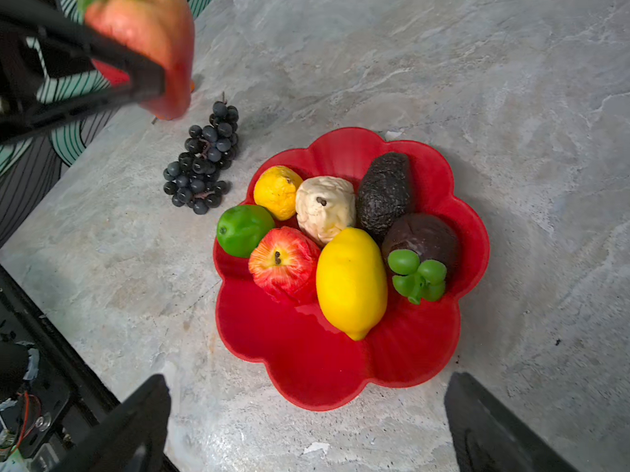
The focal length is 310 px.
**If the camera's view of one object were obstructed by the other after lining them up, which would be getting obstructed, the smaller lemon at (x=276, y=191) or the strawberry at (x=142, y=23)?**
the smaller lemon

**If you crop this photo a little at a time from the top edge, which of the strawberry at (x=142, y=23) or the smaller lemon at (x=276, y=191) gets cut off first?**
the strawberry

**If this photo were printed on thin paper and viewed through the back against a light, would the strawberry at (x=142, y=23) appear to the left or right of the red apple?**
right

